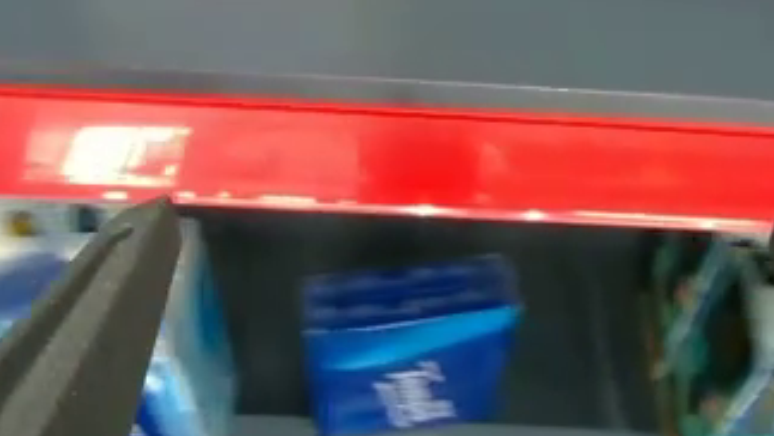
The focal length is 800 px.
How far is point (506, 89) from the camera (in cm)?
27.8
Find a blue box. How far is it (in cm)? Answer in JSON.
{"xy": [406, 327], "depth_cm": 53.9}
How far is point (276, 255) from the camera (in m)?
0.75
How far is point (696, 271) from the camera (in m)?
0.60
